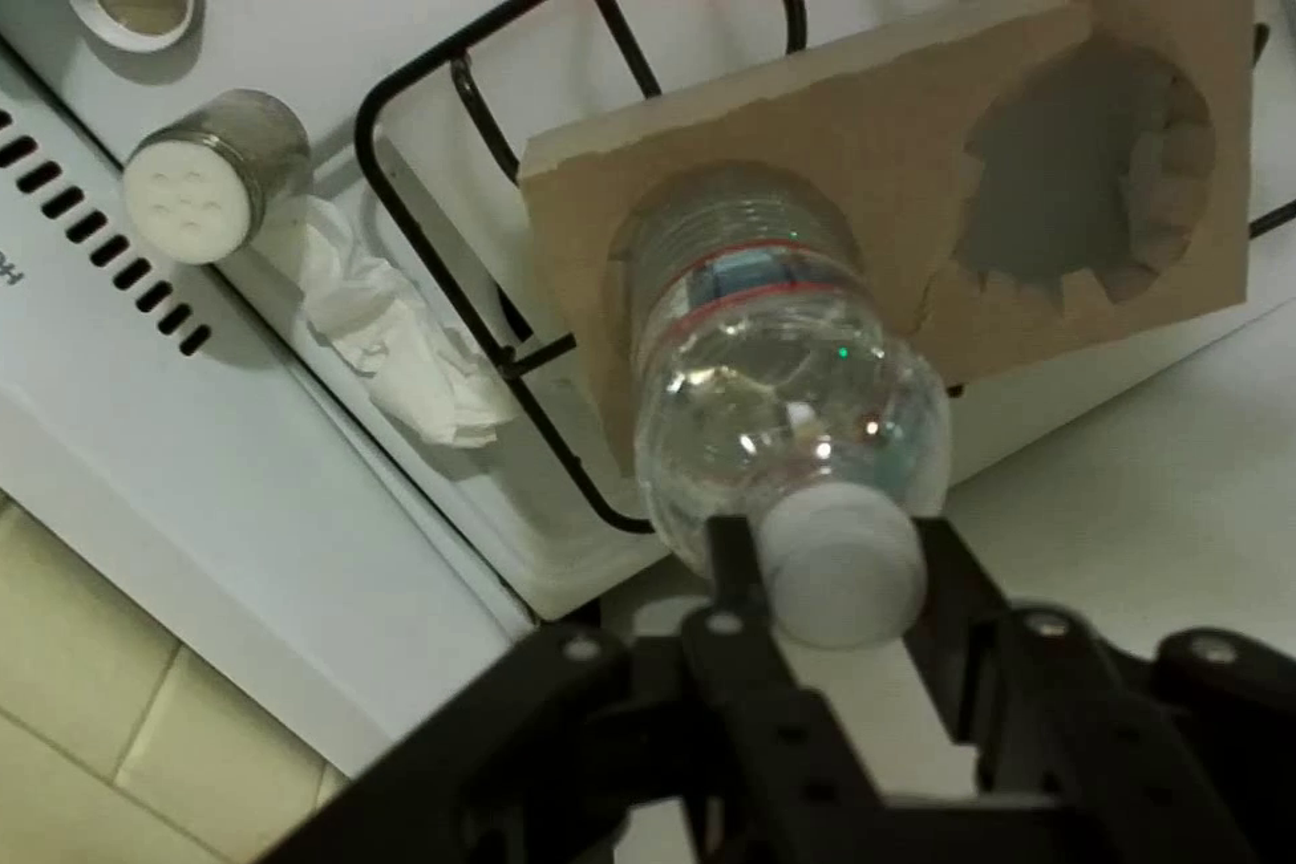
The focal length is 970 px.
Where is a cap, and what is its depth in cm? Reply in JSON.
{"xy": [837, 535], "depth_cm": 15.7}
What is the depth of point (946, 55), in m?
0.278
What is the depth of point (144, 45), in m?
0.360
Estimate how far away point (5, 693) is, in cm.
31.7
